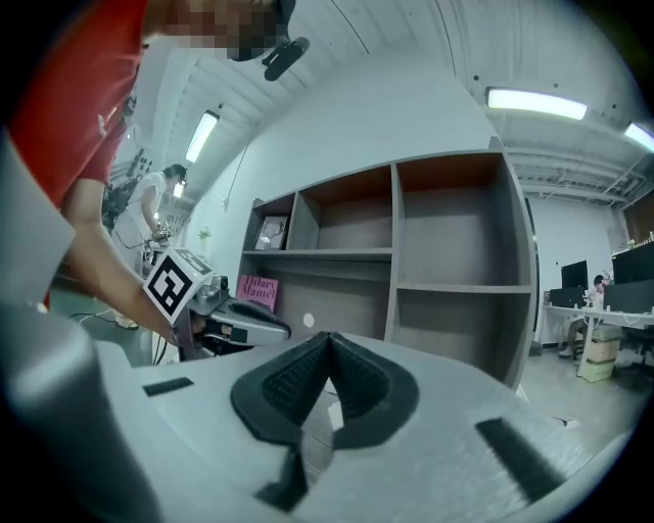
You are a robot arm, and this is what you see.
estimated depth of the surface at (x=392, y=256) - 27.8 centimeters
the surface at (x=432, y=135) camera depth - 38.6 centimeters
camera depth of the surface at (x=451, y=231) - 32.6 centimeters
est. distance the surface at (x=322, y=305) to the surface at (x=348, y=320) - 10.6 centimeters
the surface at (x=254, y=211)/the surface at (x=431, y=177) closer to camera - the surface at (x=431, y=177)
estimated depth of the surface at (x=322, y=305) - 50.4 centimeters
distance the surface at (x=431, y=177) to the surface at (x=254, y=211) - 69.2 centimeters
